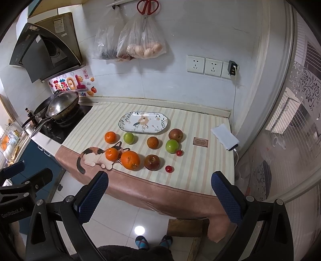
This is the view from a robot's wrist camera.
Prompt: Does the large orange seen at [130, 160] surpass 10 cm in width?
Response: no

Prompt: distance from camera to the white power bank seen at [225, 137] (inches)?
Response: 22.5

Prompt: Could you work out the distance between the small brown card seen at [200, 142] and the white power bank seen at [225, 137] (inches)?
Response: 5.6

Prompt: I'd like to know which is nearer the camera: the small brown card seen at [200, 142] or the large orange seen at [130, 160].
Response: large orange

